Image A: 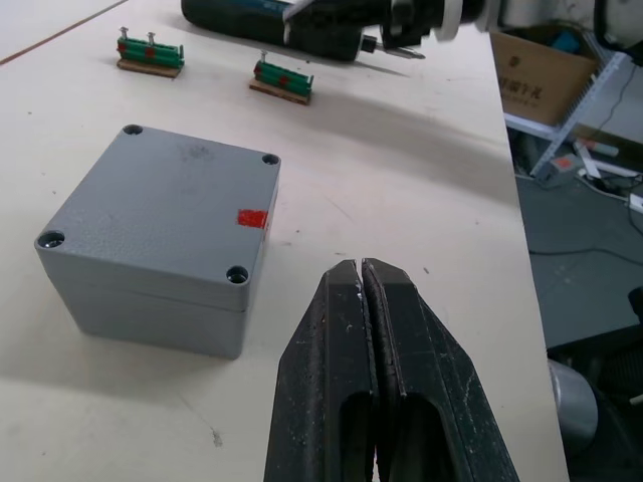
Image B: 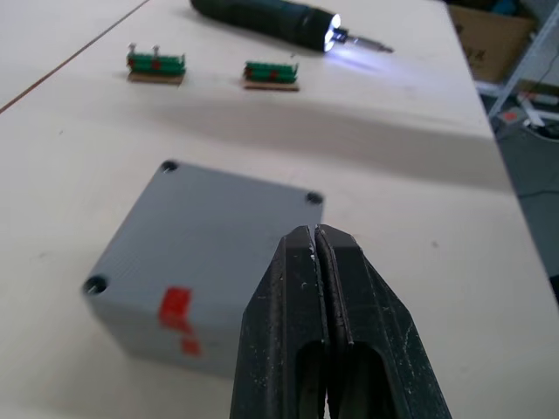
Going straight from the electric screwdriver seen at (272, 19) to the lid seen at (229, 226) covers 29.0 centimeters.
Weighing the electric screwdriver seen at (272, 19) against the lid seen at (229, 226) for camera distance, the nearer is the lid.
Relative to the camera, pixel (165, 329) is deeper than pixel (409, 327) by 5.8 centimeters.
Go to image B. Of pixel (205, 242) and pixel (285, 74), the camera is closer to pixel (205, 242).
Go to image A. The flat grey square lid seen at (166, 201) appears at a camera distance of 14.9 centimeters.
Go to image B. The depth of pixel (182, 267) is 12.3 centimeters.
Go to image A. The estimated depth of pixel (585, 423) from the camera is 31.4 centimeters.
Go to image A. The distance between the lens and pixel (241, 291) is 13.4 centimeters.
